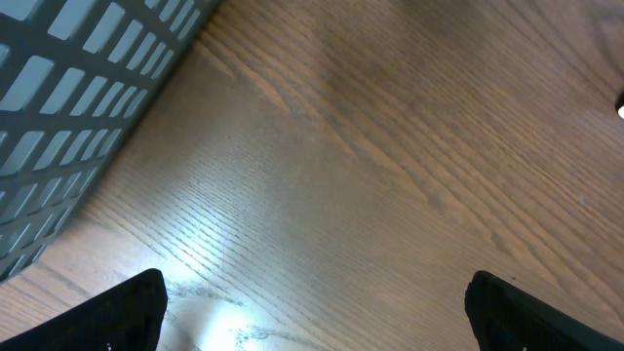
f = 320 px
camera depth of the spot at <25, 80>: 4.9 inches
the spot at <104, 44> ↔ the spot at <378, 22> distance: 9.1 inches
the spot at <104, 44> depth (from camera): 6.2 inches
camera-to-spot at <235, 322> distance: 12.3 inches
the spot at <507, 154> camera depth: 12.6 inches
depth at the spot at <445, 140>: 12.3 inches
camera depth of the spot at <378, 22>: 11.7 inches
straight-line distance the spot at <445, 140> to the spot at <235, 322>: 10.8 inches
